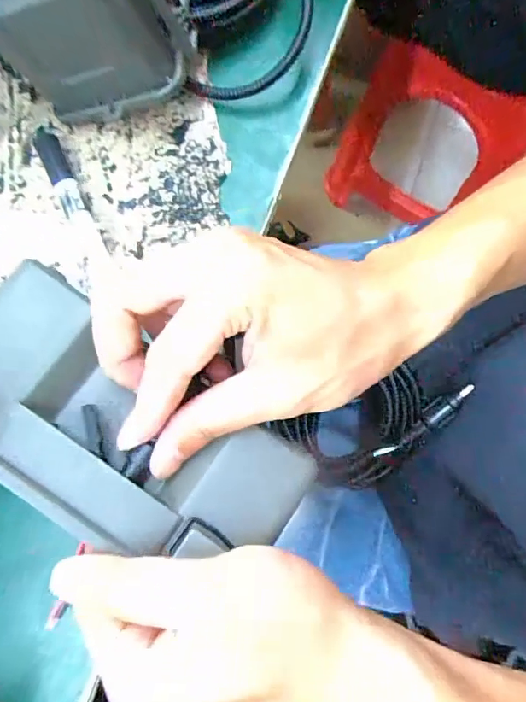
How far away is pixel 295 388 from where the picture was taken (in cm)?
19.0

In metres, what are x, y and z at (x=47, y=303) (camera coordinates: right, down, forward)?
(-0.091, -0.020, 0.203)

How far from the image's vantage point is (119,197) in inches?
12.56

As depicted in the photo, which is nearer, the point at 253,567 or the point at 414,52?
the point at 253,567

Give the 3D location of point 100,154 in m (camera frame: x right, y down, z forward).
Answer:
(-0.111, -0.134, 0.327)

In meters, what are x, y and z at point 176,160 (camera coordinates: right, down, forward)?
(-0.059, -0.129, 0.326)

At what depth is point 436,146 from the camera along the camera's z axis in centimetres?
115.2

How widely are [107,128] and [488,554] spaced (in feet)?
1.30

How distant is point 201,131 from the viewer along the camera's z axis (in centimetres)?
32.9

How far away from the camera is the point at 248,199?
0.32 metres

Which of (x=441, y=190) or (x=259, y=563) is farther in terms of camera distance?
(x=441, y=190)

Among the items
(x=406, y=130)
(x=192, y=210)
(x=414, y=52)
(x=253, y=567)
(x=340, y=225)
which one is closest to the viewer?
(x=253, y=567)

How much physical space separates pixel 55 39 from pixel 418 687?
0.36 metres

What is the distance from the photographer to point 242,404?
19.3 cm

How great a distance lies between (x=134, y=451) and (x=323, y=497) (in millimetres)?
242

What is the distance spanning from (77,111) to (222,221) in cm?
12.1

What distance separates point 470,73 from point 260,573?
2.727ft

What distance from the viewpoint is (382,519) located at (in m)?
0.40

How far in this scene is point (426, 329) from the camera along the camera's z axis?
0.21 m

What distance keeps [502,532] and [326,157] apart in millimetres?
1113

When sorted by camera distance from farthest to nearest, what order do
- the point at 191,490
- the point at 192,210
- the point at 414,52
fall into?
1. the point at 414,52
2. the point at 192,210
3. the point at 191,490

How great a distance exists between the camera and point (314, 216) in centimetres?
141.8

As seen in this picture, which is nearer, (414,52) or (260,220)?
(260,220)
